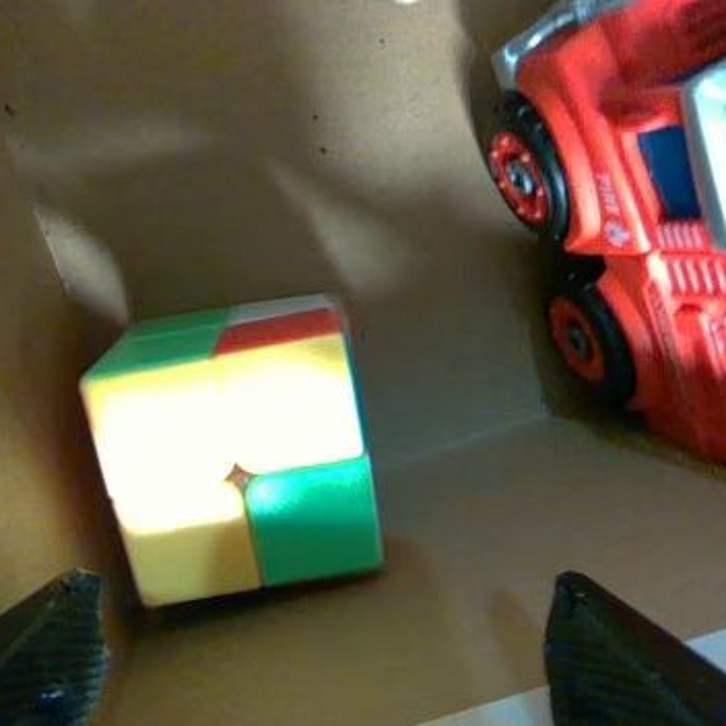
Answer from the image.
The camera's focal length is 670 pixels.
Prompt: Cutting a strip off one side of this photo to lose the colour cube at pixel <217, 390> but keep the truck at pixel <716, 130>, which side should I cut, left or right?
Response: left

Prompt: If the image were spun a whole turn in its own plane, would the colour cube at pixel <217, 390> lie to the left or right of the red toy at pixel <658, 331>?
Response: left

Prompt: I want to add a text label beside the red toy at pixel <658, 331> on its side away from the gripper. Should it go to the left or right of the red toy at pixel <658, 331>?
Response: right

